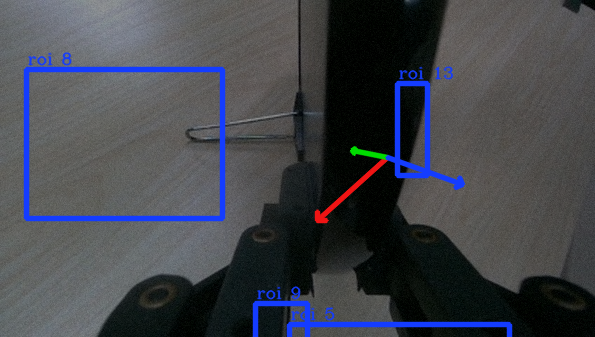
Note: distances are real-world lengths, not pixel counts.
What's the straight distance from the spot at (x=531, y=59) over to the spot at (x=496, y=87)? 8.1cm.
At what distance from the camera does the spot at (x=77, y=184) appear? 17.0cm.
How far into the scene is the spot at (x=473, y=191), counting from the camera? 22.2cm.
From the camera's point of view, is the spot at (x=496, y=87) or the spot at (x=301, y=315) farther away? The spot at (x=496, y=87).
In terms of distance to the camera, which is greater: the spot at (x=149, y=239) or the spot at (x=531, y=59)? The spot at (x=531, y=59).
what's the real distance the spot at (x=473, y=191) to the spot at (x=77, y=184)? 25.8cm.
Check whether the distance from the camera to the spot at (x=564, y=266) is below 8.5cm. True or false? False.
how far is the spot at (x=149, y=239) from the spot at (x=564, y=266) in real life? 26.8cm.
